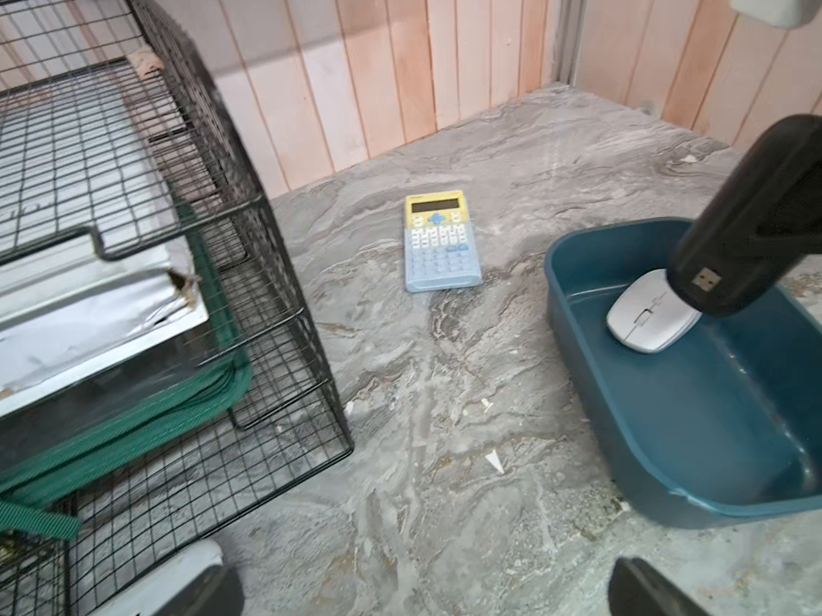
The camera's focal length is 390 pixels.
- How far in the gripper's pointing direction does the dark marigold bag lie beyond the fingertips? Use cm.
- This photo doesn't show any dark marigold bag.
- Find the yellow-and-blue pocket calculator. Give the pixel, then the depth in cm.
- <442, 242>, 44.3 cm
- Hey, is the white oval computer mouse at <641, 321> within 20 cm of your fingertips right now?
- No.
